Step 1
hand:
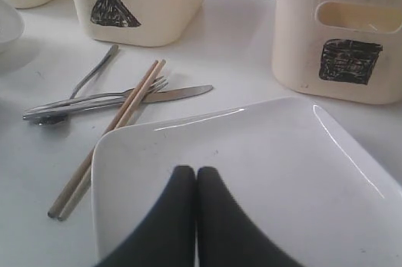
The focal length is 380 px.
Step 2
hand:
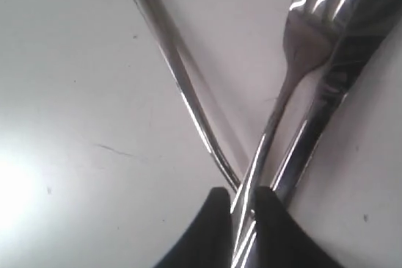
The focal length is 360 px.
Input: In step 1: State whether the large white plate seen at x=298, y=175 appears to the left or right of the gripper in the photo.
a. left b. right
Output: b
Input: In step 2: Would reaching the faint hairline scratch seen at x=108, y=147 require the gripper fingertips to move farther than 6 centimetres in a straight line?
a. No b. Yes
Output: b
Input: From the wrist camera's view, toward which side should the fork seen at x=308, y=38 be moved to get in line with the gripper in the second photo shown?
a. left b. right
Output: a
